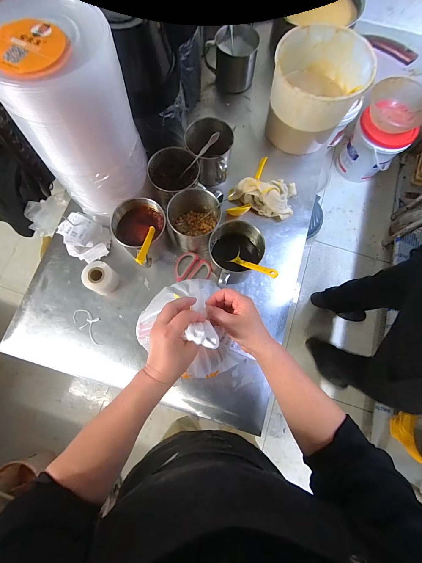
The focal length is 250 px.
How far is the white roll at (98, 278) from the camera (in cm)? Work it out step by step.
Opposite edges: (83, 269), (117, 287)
Real size ~ 8.7 cm
Size in the image = sqrt((117 - 83)**2 + (287 - 269)**2) = 38 px
Depth = focal length * real size / size in the image = 250 * 8.7 / 38 = 57.2 cm
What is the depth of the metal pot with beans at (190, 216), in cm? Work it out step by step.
Opposite edges: (196, 187), (196, 253)
Real size ~ 15.1 cm
Size in the image = 253 - 187 = 66 px
Depth = focal length * real size / size in the image = 250 * 15.1 / 66 = 57.2 cm
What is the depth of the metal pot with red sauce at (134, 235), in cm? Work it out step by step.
Opposite edges: (145, 197), (145, 267)
Real size ~ 15.4 cm
Size in the image = 267 - 197 = 70 px
Depth = focal length * real size / size in the image = 250 * 15.4 / 70 = 55.0 cm
